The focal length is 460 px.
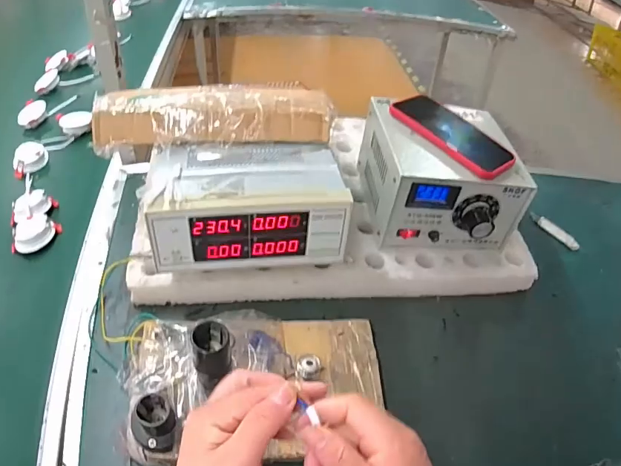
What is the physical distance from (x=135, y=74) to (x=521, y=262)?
967mm

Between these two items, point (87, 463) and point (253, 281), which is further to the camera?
point (253, 281)

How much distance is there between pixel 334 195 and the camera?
18.93 inches

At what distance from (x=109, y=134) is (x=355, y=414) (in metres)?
0.443

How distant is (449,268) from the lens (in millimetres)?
585

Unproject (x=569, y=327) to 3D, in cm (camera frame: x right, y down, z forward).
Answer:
(37.7, 12.5, 57.3)

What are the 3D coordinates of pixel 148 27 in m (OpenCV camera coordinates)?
(-0.501, -0.671, 1.289)

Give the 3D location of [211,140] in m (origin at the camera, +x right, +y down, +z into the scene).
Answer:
(-0.117, -0.112, 0.532)

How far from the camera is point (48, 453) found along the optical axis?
0.403 m

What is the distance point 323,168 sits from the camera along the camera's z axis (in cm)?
52.0

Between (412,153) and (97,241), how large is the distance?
1.483 ft

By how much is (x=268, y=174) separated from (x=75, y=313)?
307 mm

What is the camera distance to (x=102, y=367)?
1.559ft

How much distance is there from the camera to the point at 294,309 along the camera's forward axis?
560 millimetres

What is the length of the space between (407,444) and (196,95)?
462mm

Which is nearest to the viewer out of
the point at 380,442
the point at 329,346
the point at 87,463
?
the point at 380,442

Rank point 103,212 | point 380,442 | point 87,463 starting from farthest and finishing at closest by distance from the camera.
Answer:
point 103,212 → point 87,463 → point 380,442

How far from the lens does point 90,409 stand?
43.8 cm

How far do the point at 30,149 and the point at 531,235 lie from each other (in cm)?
92.9

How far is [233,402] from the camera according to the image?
273 millimetres

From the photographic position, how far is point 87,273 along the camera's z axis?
57.3 cm

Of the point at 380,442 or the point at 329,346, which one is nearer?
the point at 380,442

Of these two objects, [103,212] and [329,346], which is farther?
[103,212]
